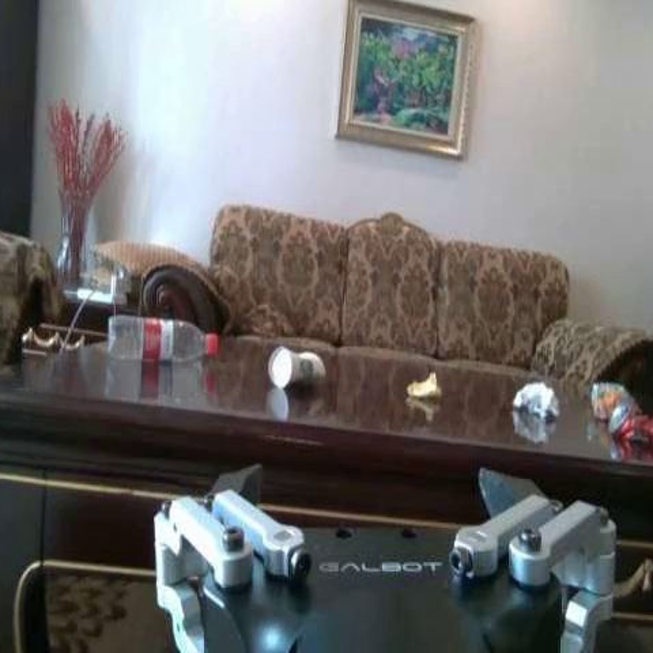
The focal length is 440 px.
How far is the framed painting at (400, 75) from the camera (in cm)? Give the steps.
Actual size ≈ 79.6 cm
Edge pixels: (343, 70), (471, 83)
Size in the image = √((471 - 343)² + (83 - 70)²) = 129 px
Depth = focal length · actual size / size in the image = 440 · 79.6 / 129 = 271.5 cm
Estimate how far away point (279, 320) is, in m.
2.092
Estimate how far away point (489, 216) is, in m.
2.783
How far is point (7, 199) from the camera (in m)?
2.421
